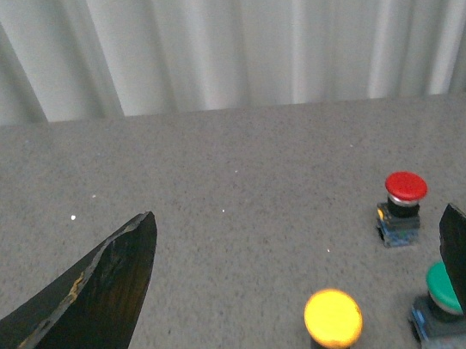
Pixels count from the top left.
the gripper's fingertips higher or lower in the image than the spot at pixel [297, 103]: Lower
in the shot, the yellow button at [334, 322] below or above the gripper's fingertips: Below
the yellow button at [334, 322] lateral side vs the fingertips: Right
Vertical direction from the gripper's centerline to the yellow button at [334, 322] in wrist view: Down
